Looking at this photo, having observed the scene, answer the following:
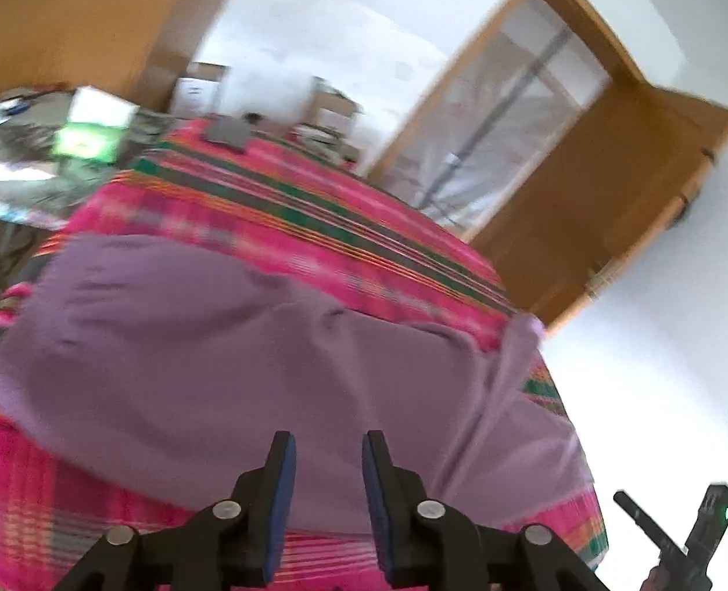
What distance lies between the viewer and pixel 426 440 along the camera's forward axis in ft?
0.835

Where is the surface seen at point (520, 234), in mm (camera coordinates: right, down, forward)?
(824, -342, 1738)

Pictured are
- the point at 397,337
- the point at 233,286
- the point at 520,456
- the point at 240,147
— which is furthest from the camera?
the point at 240,147

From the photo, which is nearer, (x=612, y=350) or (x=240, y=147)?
(x=240, y=147)

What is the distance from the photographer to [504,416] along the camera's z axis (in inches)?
14.82

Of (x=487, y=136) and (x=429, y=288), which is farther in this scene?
(x=487, y=136)

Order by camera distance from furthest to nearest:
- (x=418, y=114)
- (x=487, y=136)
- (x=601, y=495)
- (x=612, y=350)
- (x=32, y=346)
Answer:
1. (x=487, y=136)
2. (x=418, y=114)
3. (x=612, y=350)
4. (x=601, y=495)
5. (x=32, y=346)

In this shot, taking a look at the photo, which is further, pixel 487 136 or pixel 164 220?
pixel 487 136

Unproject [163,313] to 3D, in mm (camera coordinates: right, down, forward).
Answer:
(-125, 8, 198)

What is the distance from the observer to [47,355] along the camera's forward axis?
13.1cm

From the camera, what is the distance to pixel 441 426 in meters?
0.266

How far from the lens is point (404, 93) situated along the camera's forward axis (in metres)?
1.387

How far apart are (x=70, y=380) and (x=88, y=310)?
0.154 ft

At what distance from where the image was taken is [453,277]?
62.9cm

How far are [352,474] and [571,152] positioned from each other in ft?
6.674

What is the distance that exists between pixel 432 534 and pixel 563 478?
453 millimetres

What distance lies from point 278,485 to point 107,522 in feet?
0.407

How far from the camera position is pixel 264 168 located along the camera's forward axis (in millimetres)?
502

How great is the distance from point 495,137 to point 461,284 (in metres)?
1.588

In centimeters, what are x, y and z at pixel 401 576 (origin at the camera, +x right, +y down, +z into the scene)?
(0.9, 5.6, 5.6)

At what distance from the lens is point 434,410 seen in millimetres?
271

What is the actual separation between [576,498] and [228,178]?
645 millimetres

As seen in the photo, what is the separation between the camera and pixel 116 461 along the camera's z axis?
131mm
